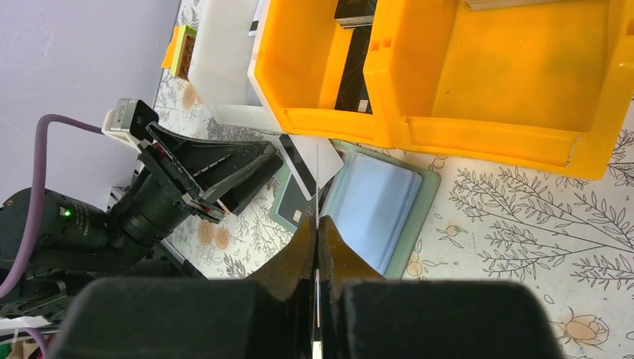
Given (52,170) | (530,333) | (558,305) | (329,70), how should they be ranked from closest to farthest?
1. (530,333)
2. (558,305)
3. (329,70)
4. (52,170)

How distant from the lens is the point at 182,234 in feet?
1.567

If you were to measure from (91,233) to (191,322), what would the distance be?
31.4cm

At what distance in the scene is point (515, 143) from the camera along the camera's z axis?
0.181 meters

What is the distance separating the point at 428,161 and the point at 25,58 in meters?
0.654

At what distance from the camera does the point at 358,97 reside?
29.8 centimetres

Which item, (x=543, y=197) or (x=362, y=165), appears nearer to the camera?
(x=543, y=197)

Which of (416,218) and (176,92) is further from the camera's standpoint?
(176,92)

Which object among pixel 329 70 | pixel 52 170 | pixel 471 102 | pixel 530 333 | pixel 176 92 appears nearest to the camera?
pixel 530 333

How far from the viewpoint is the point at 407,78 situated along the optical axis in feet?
0.698

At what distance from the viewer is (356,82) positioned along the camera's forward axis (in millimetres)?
302

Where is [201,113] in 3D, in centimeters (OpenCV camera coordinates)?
(-17.2, -9.9, 48.4)

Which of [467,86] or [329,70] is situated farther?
[329,70]

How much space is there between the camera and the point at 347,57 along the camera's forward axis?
312 mm

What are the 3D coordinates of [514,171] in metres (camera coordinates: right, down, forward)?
(0.133, -0.005, 0.215)

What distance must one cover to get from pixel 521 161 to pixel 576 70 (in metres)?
0.074

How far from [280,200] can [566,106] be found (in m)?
0.251

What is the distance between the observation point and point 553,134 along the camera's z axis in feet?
0.551

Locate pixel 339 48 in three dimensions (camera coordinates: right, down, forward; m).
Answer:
(0.022, -0.129, 0.321)

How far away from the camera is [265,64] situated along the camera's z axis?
0.276 metres

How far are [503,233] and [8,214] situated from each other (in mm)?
360

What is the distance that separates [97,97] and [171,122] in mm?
198

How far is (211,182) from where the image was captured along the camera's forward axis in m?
0.308
